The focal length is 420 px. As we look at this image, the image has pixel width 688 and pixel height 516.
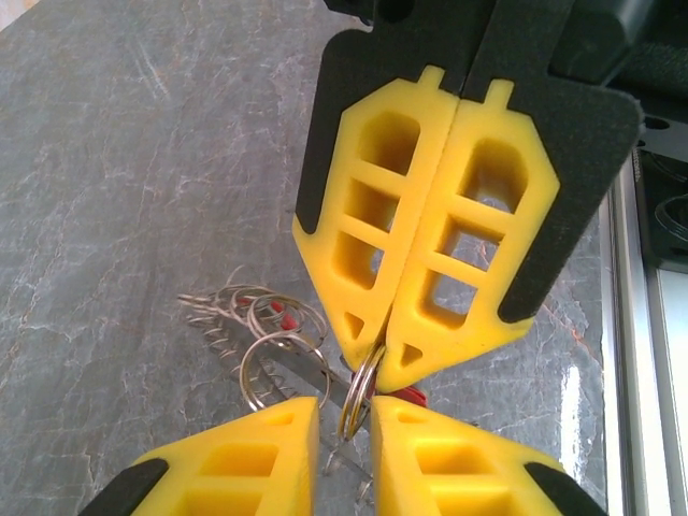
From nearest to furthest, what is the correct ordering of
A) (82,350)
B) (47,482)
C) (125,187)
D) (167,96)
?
(47,482), (82,350), (125,187), (167,96)

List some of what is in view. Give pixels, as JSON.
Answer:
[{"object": "ring", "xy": [360, 403]}]

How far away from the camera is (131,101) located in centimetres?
43.5

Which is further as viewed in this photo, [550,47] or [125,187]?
[125,187]

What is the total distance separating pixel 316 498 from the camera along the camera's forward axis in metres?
0.226

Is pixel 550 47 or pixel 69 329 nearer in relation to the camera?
pixel 550 47

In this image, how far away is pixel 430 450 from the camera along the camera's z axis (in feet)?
0.237

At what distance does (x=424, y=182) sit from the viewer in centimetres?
7.9

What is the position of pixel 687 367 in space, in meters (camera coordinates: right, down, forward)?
(0.208, 0.065, 0.250)

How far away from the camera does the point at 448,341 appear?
0.086 m

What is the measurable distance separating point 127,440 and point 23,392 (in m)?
0.084

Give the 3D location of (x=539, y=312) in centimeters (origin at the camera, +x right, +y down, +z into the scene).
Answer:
(13.0, 3.5, 27.4)

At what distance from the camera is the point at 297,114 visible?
1.322 feet

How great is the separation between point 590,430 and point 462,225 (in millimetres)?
218

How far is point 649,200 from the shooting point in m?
0.308

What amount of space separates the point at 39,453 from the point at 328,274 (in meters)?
0.260

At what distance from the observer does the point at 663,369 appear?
25.1 centimetres

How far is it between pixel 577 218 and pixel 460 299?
0.221 metres
